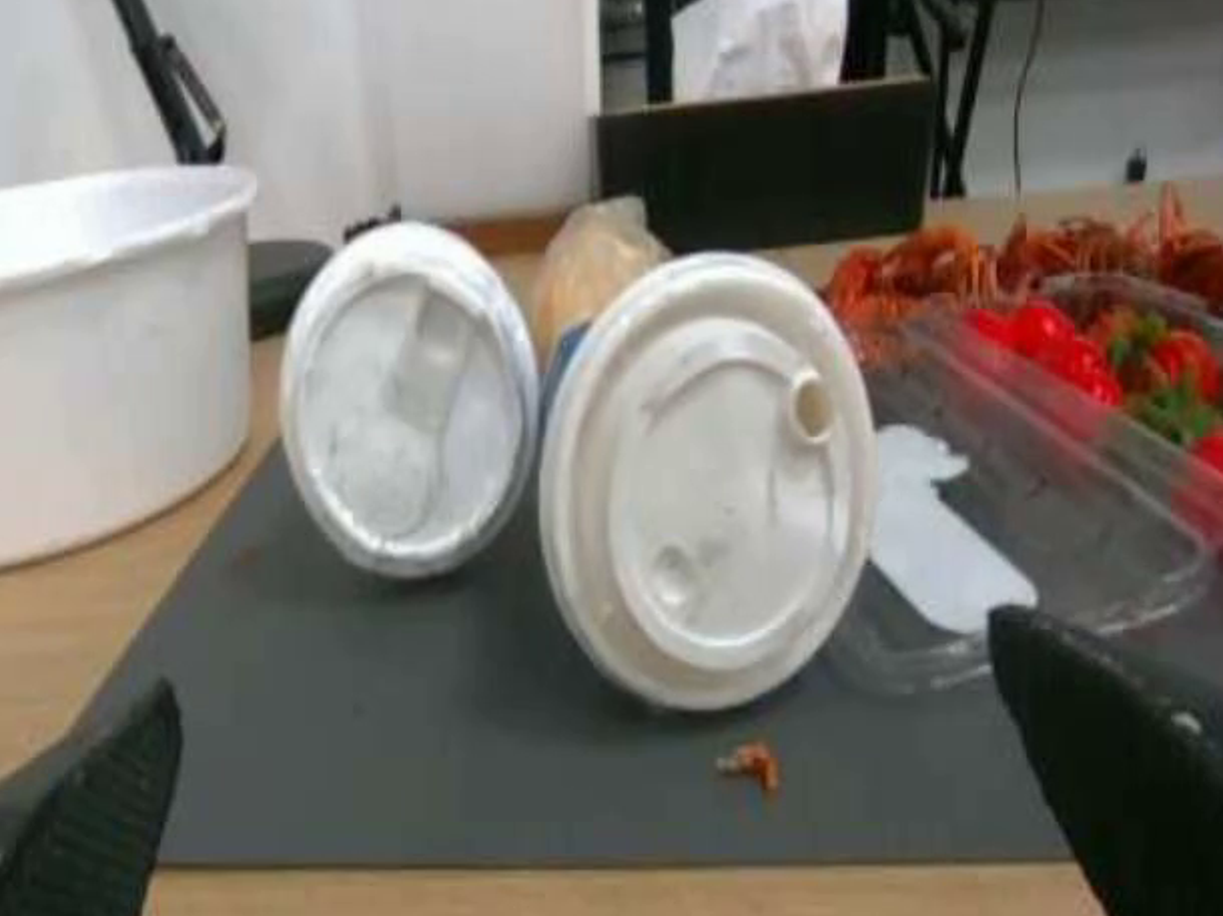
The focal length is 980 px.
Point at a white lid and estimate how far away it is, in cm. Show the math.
Location: (708, 484)
Endpoints: (540, 482), (875, 482)
Span in pixels = 875 - 540 = 335 px
Actual span ~ 8.4 cm
Distance = focal length * actual span / span in pixels = 980 * 8.4 / 335 = 24.6 cm
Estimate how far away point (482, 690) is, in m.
0.286
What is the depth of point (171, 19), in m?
0.764
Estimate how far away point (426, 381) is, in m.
0.314
